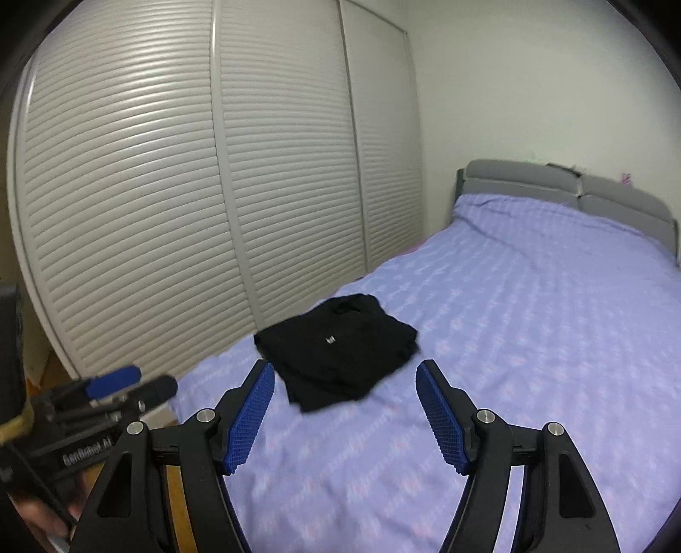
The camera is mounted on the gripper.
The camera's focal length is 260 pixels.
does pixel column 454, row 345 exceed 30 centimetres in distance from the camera yes
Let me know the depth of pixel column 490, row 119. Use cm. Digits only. 150.9
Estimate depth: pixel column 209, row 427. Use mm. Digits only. 72
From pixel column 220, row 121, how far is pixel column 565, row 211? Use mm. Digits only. 1803
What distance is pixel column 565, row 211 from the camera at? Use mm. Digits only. 1078
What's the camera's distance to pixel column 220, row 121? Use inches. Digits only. 31.4
